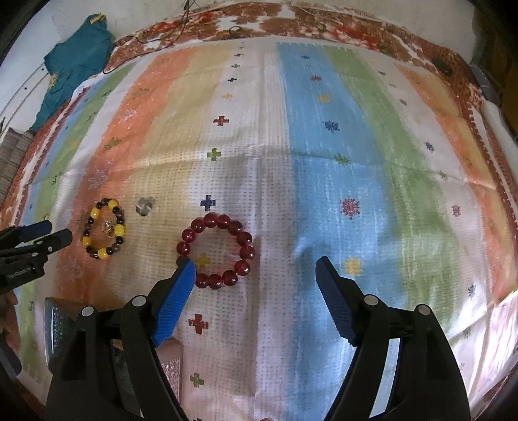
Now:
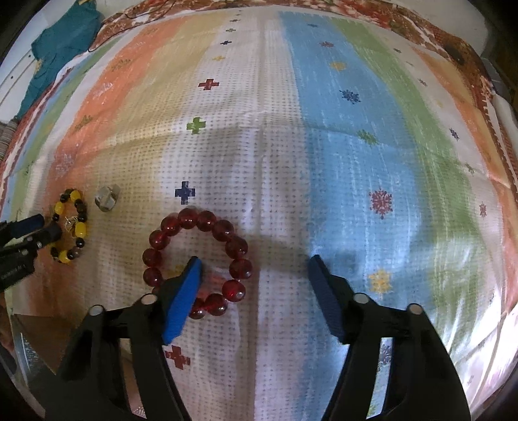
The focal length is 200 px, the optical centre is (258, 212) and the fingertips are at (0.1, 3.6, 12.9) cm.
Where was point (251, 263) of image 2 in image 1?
[254, 250]
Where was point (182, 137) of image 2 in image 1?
[204, 163]
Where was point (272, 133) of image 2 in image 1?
[268, 160]
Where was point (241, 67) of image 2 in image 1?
[245, 105]
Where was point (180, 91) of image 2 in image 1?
[198, 125]
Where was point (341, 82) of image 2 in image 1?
[324, 113]
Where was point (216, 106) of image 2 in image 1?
[227, 139]
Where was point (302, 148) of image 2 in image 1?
[290, 170]
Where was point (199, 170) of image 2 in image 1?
[218, 187]
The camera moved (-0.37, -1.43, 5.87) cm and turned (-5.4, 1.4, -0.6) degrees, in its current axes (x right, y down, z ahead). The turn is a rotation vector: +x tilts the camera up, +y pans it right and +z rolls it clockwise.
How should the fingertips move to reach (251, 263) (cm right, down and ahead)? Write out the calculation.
Same point in image 1: (254, 250)
Lens distortion: small
Without the rotation = (254, 250) rotated by (5.4, -1.4, 0.6) degrees = (249, 231)
Shift in y = 231 - 263 = -32 px
Pixels from centre = 231 - 212 = 19 px
Depth = (focal length · move down - pixels from centre · move ahead) / shift = (200 · (-1.43) - 19 · 5.87) / (-32) = (-286 - 111.53) / (-32) = -397.53 / (-32) = 12.4 cm
Right of the camera ≈ -0.5 cm
Down from the camera ≈ 3.3 cm
Offset = (right, down, depth) - fingertips = (-0.5, 3.3, 12.4) - (0.1, 3.6, 12.9) = (-0.6, -0.3, -0.5) cm
Between the fingers? yes
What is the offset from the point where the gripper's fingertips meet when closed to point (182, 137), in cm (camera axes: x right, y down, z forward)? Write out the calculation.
Same point in image 1: (204, 163)
Lens distortion: too large to triangulate
Depth ≈ 14.4 cm
Right of the camera ≈ -6.1 cm
Down from the camera ≈ -6.0 cm
Offset = (right, down, depth) - fingertips = (-6.1, -6.0, 14.4) - (0.1, 3.6, 12.9) = (-6.2, -9.6, 1.5) cm
Between the fingers? no
